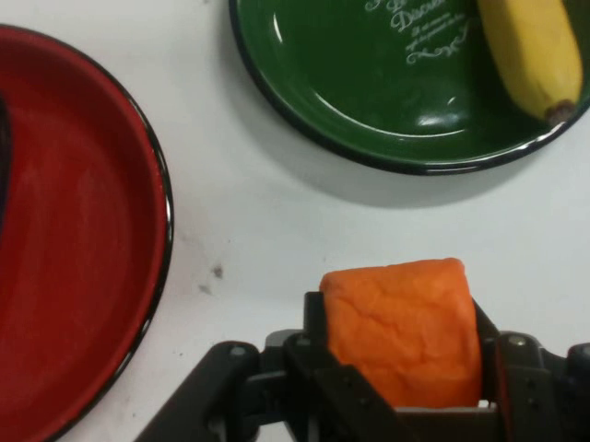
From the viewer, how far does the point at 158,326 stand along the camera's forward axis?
301mm

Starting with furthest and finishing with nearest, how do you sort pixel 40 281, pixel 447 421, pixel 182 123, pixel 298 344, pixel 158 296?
pixel 182 123
pixel 40 281
pixel 158 296
pixel 298 344
pixel 447 421

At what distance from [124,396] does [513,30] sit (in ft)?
0.923

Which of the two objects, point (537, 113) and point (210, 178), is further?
point (210, 178)

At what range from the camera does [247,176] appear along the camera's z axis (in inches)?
12.76

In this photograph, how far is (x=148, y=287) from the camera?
27.8 centimetres

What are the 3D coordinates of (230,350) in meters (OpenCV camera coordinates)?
(-0.015, 0.031, 0.133)

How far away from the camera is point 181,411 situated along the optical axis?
0.107 meters

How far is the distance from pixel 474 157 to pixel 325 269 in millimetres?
100

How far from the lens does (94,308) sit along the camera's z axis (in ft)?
0.983

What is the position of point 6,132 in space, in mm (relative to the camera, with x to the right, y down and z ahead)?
(-161, -49, 313)

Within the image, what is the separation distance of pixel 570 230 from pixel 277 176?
0.167m

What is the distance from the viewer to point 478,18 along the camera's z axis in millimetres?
346

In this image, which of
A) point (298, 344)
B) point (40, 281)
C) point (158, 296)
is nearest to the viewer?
point (298, 344)

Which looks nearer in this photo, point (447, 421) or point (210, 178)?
point (447, 421)

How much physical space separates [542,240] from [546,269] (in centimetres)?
1.6

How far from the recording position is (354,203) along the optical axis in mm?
319

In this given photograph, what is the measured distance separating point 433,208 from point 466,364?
7.21 inches

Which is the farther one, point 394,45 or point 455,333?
point 394,45

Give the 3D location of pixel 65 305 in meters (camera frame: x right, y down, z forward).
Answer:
(-0.123, 0.046, 0.301)

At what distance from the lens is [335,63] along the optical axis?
1.114 feet

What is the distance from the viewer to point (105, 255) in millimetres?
308

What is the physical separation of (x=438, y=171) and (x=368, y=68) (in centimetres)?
8.4
